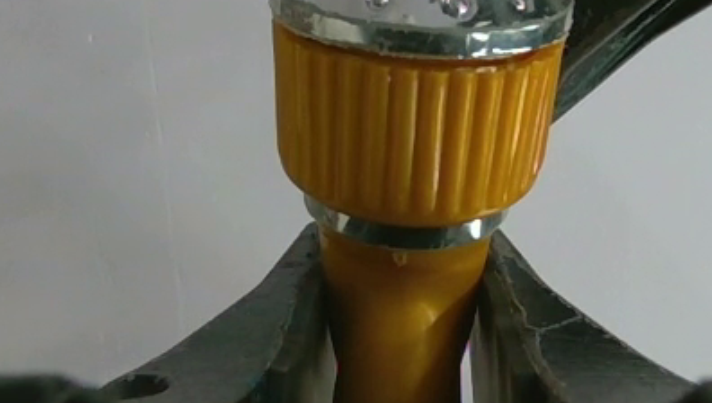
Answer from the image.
closest between the point at <81, 310> and the point at <394, 400>	The point at <394, 400>.
front-most of the point at <552, 385>, the point at <44, 364>	The point at <552, 385>.
the point at <315, 175> distance from viewpoint	10.2cm.
